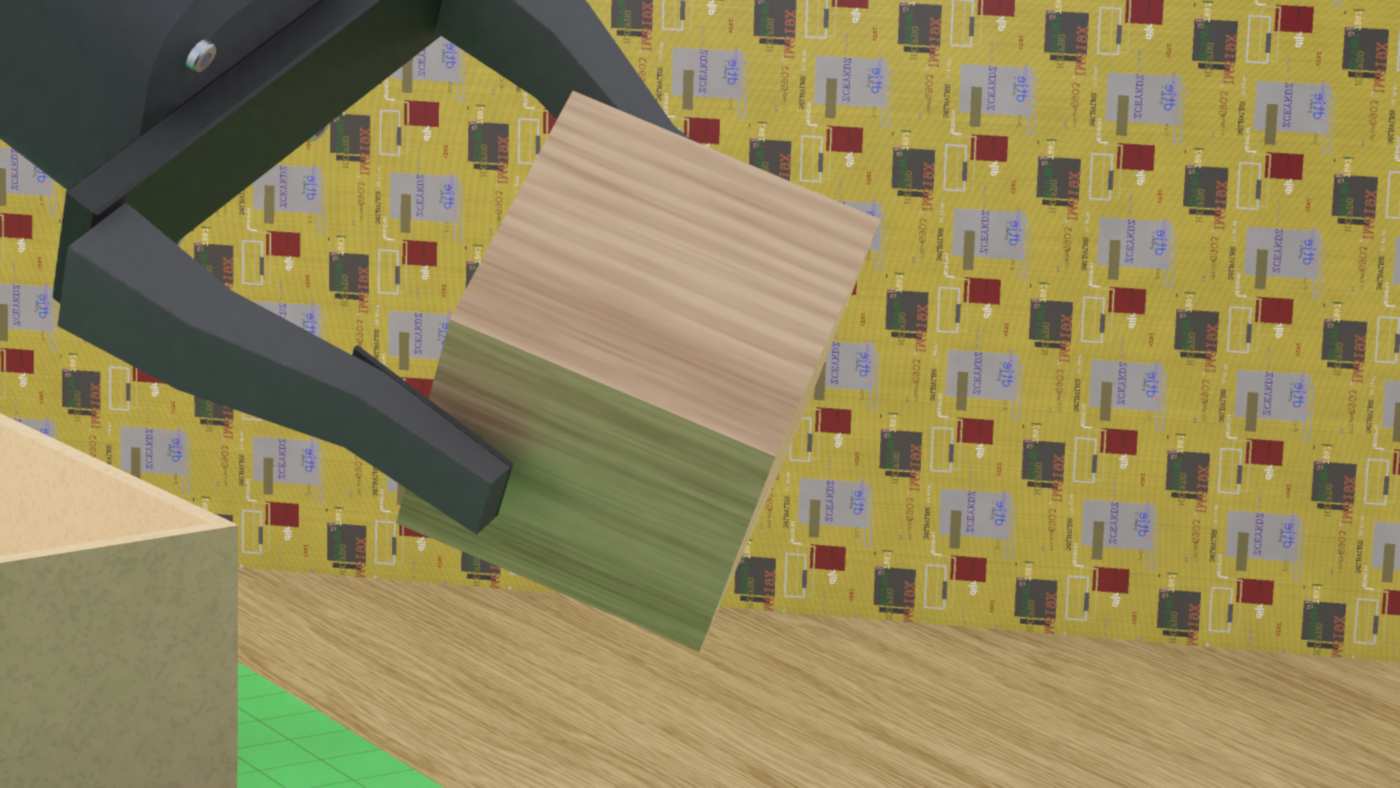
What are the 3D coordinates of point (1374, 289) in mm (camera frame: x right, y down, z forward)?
(773, -120, 4331)

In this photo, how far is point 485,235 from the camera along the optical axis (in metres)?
4.50

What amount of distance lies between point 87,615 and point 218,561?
0.135 feet

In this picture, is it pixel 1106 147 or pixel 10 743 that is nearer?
pixel 10 743

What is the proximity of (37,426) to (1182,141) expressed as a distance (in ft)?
4.75

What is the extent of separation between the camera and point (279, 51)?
55.3 centimetres

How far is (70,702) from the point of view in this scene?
1.02 m

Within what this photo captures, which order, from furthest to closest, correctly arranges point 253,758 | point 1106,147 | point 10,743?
point 1106,147 > point 253,758 > point 10,743

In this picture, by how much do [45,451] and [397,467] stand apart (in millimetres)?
603

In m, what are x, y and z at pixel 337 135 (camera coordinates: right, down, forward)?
(-0.432, -0.308, 4.509)

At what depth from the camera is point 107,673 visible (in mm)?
1021

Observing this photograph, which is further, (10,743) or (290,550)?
(290,550)

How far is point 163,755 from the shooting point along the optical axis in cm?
103.8

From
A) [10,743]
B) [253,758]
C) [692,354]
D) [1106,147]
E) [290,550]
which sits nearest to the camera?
[692,354]

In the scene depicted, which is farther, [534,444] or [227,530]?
[227,530]

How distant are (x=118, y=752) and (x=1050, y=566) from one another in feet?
11.47

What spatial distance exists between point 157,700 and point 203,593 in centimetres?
3.2

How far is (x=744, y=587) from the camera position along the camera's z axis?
14.922 ft

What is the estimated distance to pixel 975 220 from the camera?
4395mm

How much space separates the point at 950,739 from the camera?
4106mm

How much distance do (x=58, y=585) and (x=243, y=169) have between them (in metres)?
0.47

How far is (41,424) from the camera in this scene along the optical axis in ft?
15.29

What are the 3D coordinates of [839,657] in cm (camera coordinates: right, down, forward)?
(16.2, 30.5, 437.8)
